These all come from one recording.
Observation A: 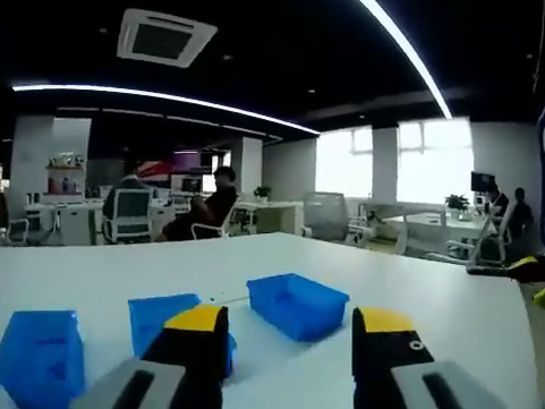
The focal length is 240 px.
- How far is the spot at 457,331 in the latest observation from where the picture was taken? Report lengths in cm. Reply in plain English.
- In camera coordinates, the spot at 457,331 in the latest observation has a depth of 28 cm.
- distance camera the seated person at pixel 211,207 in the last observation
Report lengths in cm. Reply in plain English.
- The camera sees the seated person at pixel 211,207 in the last observation at a depth of 222 cm.
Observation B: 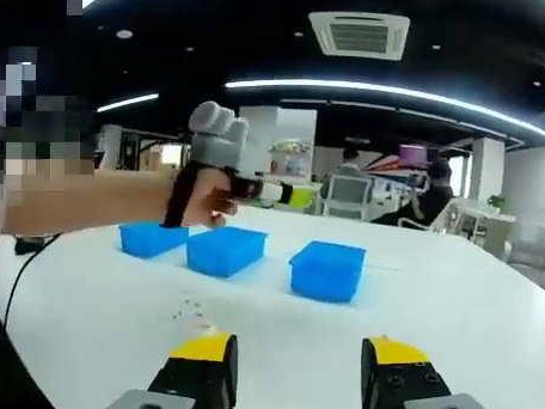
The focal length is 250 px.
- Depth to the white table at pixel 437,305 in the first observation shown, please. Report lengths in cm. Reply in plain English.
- By my estimate, the white table at pixel 437,305 in the first observation shown is 39 cm from the camera.
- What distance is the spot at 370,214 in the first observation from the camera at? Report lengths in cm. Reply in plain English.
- The depth at the spot at 370,214 in the first observation is 446 cm.
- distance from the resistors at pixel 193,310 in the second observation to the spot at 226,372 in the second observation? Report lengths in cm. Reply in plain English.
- Taking depth into account, the resistors at pixel 193,310 in the second observation and the spot at 226,372 in the second observation are 29 cm apart.
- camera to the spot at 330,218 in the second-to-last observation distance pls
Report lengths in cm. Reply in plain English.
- The image puts the spot at 330,218 in the second-to-last observation at a depth of 224 cm.
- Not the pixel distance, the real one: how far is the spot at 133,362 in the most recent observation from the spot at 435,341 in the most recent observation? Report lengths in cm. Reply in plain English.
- The spot at 133,362 in the most recent observation and the spot at 435,341 in the most recent observation sit about 38 cm from each other.
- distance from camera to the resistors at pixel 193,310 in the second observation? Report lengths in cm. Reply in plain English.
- The resistors at pixel 193,310 in the second observation lies at roughly 33 cm from the camera.
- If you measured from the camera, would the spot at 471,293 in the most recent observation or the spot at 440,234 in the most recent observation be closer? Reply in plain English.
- Between the spot at 440,234 in the most recent observation and the spot at 471,293 in the most recent observation, the nearer to the camera turns out to be the spot at 471,293 in the most recent observation.
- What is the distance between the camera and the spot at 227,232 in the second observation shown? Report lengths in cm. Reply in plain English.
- From the lens, the spot at 227,232 in the second observation shown is about 61 cm away.
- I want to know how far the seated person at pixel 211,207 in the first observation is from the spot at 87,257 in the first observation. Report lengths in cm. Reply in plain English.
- The distance of the seated person at pixel 211,207 in the first observation from the spot at 87,257 in the first observation is about 163 cm.
